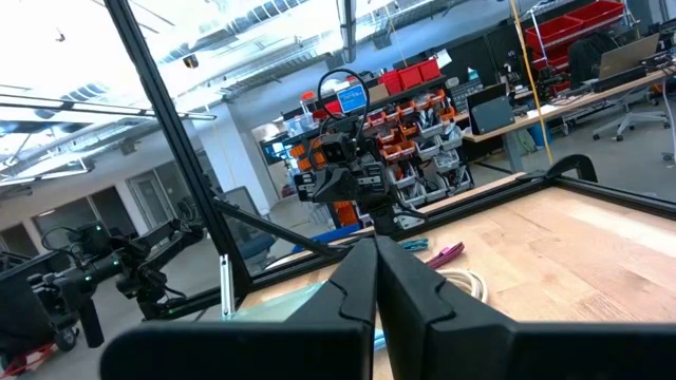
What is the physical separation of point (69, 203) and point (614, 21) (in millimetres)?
6629

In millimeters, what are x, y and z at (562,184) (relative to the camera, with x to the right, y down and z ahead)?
(456, -14, 692)

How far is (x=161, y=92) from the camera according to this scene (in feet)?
2.362

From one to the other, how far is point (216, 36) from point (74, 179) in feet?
9.188

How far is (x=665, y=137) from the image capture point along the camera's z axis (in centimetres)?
280.4

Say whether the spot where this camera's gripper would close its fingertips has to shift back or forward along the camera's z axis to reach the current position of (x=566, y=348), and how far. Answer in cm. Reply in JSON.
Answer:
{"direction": "back", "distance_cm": 7.5}

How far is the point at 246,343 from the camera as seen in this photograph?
3.5 centimetres

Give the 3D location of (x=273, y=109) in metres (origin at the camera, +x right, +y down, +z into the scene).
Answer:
(-0.950, -1.167, 4.842)

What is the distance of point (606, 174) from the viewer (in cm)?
256.3

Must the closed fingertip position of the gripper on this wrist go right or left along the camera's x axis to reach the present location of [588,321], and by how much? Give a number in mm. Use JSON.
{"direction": "right", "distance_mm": 240}

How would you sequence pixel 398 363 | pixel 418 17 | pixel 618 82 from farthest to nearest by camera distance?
pixel 418 17, pixel 618 82, pixel 398 363

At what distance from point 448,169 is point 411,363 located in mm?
2300

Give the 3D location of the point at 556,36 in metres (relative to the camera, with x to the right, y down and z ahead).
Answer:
(2.215, -1.587, 3.448)

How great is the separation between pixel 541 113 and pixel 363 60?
3.018m

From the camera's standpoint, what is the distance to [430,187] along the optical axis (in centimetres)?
231.1

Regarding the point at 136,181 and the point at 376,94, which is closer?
the point at 376,94

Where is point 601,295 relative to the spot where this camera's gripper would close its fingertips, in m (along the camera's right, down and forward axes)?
(0.273, 0.094, 0.255)

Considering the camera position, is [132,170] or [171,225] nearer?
[171,225]

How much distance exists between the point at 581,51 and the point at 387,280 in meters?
3.433

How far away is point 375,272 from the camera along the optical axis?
7.9cm

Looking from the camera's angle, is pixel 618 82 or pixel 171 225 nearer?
pixel 171 225

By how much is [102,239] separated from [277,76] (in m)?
4.284

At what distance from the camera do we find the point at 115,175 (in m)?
4.593

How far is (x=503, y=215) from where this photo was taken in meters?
0.654

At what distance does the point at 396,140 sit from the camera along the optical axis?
237.9 centimetres

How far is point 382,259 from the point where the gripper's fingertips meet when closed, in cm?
2.2

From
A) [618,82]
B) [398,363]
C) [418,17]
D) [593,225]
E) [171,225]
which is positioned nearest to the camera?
[398,363]
